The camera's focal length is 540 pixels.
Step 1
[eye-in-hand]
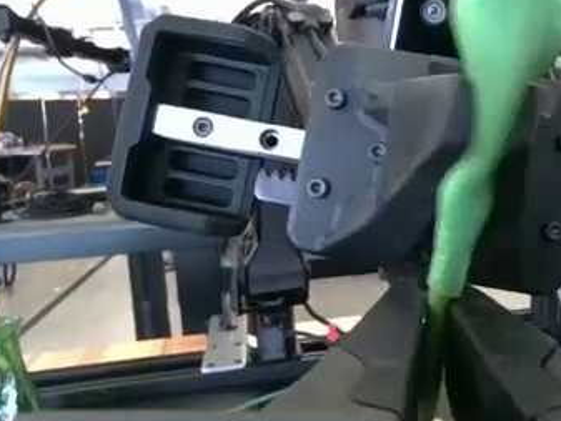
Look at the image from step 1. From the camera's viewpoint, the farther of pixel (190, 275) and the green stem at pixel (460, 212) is pixel (190, 275).
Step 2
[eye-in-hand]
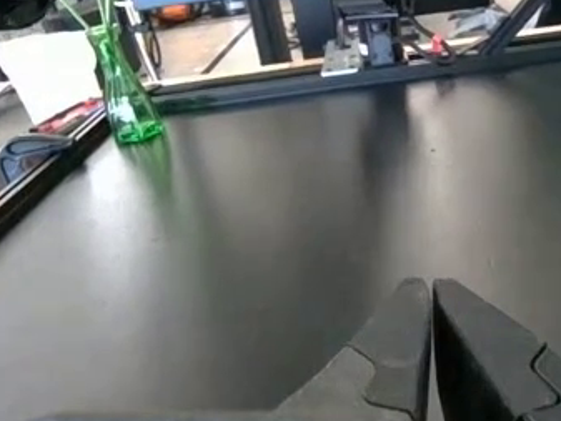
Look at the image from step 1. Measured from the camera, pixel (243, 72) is 169 millimetres away.
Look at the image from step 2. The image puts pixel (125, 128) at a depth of 672 millimetres.
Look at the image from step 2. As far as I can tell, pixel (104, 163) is 633 millimetres from the camera.
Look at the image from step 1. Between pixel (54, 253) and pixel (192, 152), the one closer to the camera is pixel (192, 152).
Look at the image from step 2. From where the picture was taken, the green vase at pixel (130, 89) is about 665 millimetres away.
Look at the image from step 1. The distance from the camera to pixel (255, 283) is 610 millimetres.
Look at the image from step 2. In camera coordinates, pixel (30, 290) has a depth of 443 millimetres.
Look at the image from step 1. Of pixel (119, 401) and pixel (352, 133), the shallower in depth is pixel (352, 133).
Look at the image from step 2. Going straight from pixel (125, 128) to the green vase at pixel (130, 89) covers 47 millimetres.
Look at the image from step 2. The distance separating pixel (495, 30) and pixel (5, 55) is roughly 2917 millimetres.
